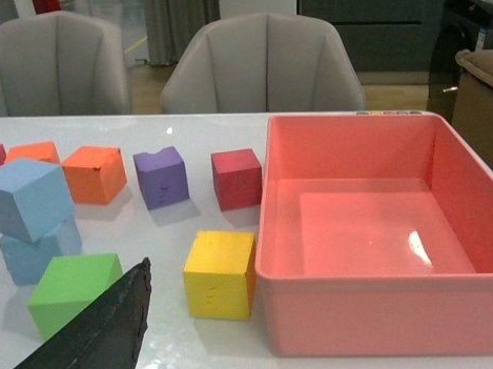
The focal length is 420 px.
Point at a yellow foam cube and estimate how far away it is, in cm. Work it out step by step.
Location: (221, 273)
Edge pixels: (218, 318), (221, 231)
Span in the image = sqrt((221 - 218)**2 + (318 - 231)**2) = 87 px
Real span ~ 8.5 cm
Distance from the camera = focal length * real span / span in the image = 420 * 8.5 / 87 = 41.0 cm
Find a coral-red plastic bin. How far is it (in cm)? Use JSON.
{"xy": [397, 221], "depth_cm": 54.8}
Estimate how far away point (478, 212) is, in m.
0.46
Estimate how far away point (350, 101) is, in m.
0.97
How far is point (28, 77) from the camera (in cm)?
107.5
